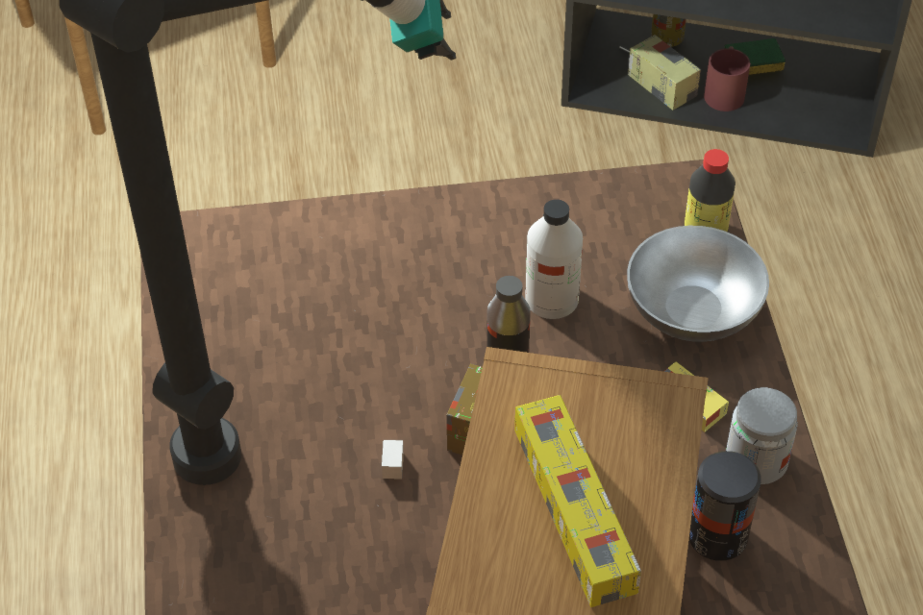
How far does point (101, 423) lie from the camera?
2.924 metres

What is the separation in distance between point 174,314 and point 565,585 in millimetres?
510

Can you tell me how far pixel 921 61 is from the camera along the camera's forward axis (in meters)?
3.503

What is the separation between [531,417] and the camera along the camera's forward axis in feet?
5.087

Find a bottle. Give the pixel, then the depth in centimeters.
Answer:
[710, 192], 208.5 centimeters

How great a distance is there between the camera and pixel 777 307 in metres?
3.079

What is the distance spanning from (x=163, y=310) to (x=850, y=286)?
5.638ft

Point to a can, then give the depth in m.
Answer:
[724,504], 1.776 m

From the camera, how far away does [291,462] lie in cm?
195.2

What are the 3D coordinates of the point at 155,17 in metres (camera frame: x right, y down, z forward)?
(-0.260, -0.247, 1.448)

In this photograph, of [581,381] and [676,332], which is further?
[676,332]

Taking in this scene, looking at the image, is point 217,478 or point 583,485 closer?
point 583,485

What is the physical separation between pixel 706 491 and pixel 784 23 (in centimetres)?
158.3

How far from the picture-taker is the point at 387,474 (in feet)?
6.331

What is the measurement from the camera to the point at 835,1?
10.460ft

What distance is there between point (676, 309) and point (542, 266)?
0.189m

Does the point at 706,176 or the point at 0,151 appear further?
the point at 0,151

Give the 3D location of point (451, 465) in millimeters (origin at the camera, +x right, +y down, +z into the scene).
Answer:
(-12, 181, 1947)

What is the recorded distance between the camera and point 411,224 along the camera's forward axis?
7.187 feet
